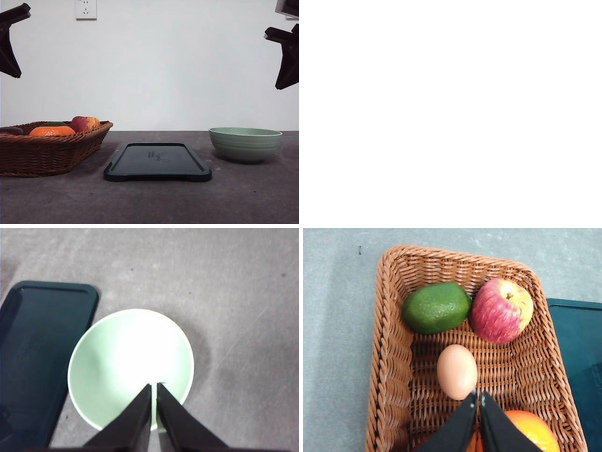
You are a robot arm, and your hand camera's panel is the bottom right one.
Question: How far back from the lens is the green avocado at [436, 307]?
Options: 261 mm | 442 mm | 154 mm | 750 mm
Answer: 261 mm

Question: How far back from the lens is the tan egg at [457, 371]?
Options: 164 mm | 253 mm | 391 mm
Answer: 253 mm

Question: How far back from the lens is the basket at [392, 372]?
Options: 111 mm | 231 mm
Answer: 231 mm

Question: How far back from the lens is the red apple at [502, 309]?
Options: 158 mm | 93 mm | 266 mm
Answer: 266 mm

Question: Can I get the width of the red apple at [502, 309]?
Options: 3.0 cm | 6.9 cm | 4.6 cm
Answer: 6.9 cm

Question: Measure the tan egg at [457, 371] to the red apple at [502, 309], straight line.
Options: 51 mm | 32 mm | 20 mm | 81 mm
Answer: 81 mm

